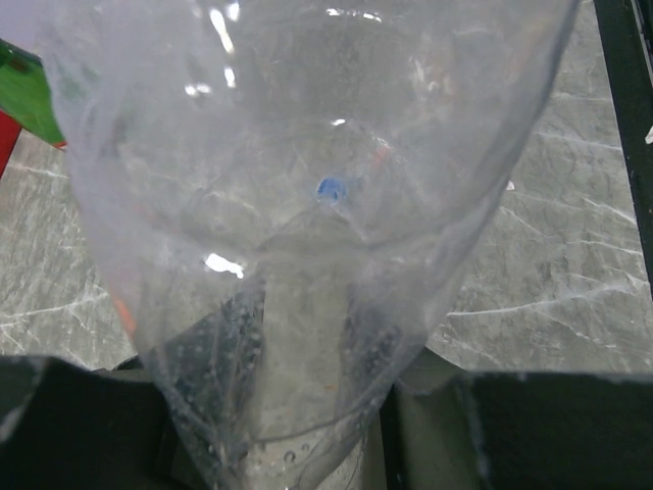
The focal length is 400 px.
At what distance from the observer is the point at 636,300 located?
0.760 ft

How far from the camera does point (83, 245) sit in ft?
1.31

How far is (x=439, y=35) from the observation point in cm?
35.1

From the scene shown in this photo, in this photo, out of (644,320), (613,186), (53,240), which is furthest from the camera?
(53,240)

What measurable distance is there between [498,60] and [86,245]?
0.42 meters

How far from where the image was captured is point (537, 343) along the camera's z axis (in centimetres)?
24.0

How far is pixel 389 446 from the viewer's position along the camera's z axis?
70mm

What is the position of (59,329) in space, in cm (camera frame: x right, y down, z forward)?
(-24.7, 7.6, 36.8)

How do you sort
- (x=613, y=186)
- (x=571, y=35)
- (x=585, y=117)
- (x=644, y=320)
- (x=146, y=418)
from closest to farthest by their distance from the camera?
(x=146, y=418) < (x=644, y=320) < (x=613, y=186) < (x=585, y=117) < (x=571, y=35)

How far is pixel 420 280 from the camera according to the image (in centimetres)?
28.5

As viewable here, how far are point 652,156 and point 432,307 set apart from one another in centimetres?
17.4

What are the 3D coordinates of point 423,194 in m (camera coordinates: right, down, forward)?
(0.076, -0.041, 0.306)

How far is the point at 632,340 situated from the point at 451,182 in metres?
0.15

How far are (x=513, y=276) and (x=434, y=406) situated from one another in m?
0.24

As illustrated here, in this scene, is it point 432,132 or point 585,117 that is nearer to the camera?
point 585,117

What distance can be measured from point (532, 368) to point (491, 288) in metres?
0.05

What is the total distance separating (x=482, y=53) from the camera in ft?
1.11

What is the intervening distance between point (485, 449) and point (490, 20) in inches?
15.55

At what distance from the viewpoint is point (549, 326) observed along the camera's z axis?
0.24 metres

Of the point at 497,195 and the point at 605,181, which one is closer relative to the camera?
the point at 605,181

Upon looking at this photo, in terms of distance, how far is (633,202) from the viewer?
253 mm

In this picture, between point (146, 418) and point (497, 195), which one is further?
point (497, 195)

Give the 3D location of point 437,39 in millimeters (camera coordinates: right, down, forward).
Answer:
(99, -184, 350)
